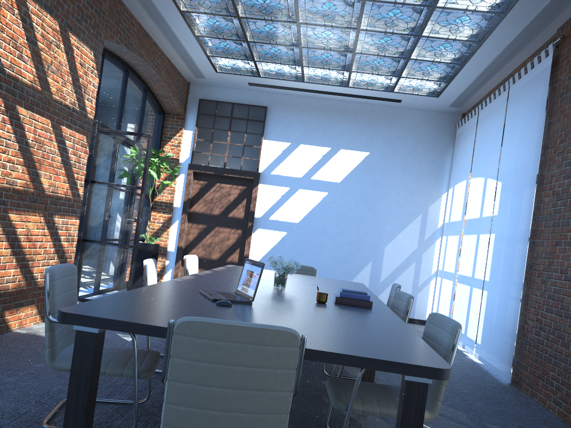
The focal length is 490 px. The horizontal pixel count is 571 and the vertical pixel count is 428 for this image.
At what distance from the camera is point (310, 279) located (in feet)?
19.8

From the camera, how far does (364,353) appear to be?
2211 millimetres

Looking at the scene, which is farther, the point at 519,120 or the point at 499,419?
the point at 519,120

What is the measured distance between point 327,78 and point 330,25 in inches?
81.0

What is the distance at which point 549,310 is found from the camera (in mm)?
4851

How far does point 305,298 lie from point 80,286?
4283 millimetres

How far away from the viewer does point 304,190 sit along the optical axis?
9.41m

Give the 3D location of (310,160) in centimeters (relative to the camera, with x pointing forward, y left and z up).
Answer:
(941, -48, 139)

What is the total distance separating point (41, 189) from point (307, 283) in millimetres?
2936

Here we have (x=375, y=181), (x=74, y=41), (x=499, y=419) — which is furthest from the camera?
(x=375, y=181)

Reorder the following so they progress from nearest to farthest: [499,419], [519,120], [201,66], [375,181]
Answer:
[499,419] → [519,120] → [201,66] → [375,181]

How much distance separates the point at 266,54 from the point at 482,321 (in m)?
4.95

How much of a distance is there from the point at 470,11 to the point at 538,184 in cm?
205

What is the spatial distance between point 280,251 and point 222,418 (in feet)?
24.5

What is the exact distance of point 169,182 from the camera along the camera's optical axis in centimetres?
861

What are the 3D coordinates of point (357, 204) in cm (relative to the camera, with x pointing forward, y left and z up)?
(934, -135, 56)

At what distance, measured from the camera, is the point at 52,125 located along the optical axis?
5.08 metres

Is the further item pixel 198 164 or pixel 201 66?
pixel 198 164

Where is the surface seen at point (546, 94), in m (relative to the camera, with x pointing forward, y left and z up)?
(5.42, -2.86, 1.53)

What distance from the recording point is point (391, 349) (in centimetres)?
239

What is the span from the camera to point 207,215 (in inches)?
377

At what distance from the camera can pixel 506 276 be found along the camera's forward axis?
231 inches

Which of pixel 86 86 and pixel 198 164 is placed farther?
pixel 198 164
